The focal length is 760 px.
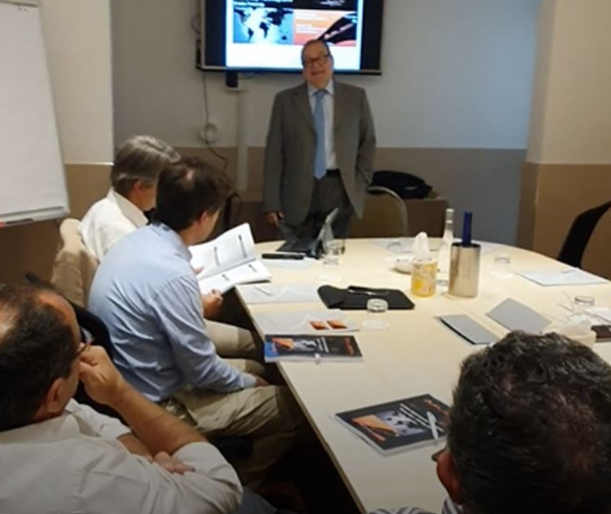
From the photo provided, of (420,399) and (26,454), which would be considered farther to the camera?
(420,399)

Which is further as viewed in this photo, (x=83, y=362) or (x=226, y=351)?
(x=226, y=351)

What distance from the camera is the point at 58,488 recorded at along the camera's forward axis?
1.05m

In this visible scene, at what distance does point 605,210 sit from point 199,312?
2342 mm

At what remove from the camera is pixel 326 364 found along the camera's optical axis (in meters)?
1.94

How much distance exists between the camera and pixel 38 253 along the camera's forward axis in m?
3.71

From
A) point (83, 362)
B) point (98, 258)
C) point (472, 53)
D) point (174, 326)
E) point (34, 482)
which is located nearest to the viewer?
point (34, 482)

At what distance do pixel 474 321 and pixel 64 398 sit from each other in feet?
4.59

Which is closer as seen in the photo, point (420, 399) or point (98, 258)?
point (420, 399)

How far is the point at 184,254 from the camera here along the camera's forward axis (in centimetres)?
213

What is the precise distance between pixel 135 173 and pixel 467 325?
1292mm

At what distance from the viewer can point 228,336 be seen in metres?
2.72

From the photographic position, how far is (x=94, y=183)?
3.79 meters

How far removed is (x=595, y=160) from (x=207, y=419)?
3.37 meters

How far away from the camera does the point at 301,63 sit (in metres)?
4.80

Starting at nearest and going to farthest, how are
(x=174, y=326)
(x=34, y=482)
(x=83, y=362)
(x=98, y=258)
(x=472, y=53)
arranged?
(x=34, y=482)
(x=83, y=362)
(x=174, y=326)
(x=98, y=258)
(x=472, y=53)

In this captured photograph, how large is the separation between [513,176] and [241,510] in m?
4.47

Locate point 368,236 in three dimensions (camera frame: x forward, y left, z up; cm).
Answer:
(414, -34, 11)

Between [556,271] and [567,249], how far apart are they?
2.29 ft

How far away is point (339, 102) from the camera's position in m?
4.11

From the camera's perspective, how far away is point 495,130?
5.55 m

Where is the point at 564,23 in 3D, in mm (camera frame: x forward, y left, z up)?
(4355, -1476, 1333)

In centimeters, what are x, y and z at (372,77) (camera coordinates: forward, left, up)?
(524, -46, 124)
